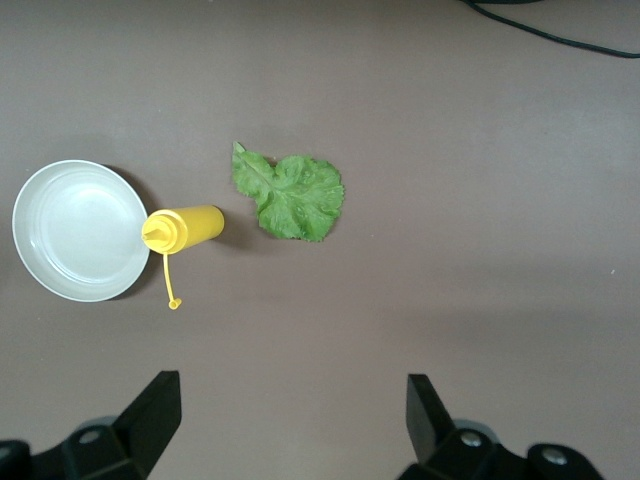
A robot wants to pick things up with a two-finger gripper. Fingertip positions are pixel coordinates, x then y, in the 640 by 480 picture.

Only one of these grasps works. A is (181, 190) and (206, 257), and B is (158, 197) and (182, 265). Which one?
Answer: B

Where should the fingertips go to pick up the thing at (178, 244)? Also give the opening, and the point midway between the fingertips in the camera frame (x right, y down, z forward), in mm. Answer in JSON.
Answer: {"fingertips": [[156, 205], [182, 269]], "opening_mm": 73, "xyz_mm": [-163, -4, 411]}

